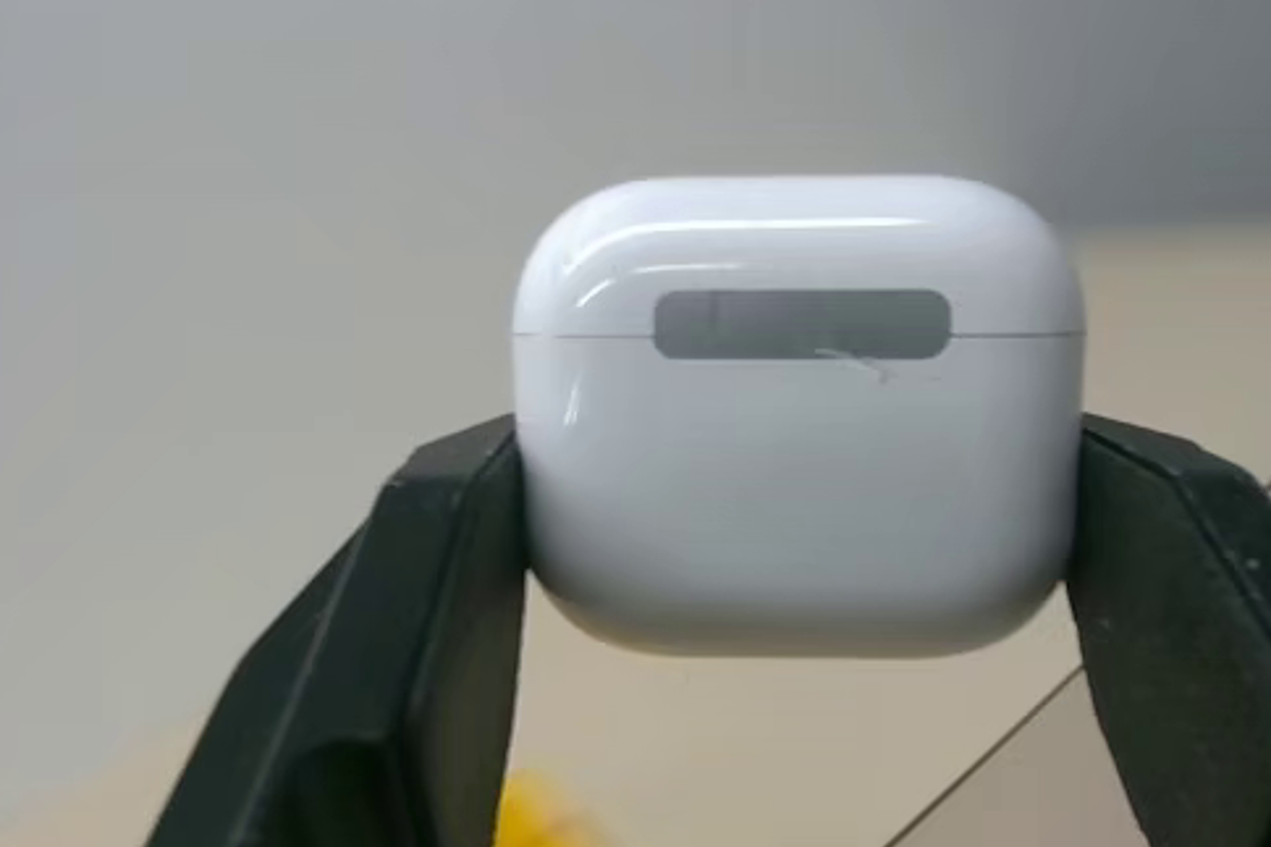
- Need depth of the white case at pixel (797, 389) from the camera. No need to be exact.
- around 0.08 m
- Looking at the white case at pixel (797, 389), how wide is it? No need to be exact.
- around 0.05 m
